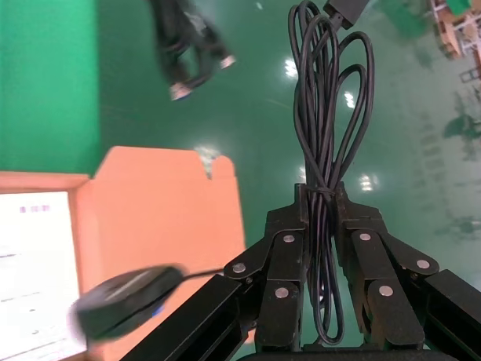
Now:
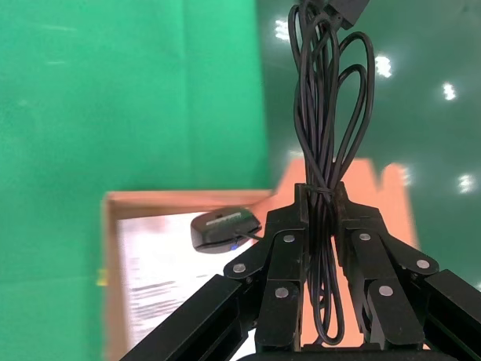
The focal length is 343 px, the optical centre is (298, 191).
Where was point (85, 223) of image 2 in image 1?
out of view
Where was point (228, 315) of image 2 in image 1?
on the gripper
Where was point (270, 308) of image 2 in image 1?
on the gripper
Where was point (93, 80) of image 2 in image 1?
out of view
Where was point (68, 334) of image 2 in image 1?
out of view
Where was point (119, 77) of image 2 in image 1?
out of view
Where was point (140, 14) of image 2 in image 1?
out of view
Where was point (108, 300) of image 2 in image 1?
out of view
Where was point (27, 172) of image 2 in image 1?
out of view
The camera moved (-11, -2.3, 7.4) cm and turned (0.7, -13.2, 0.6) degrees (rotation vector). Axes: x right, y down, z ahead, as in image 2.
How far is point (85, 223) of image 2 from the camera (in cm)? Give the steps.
Same point in image 1: out of view, so can't triangulate
Depth ≈ 34.7 cm
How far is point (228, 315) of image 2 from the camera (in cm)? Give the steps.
Same point in image 1: it moves with the camera, so can't triangulate
Depth ≈ 9.2 cm
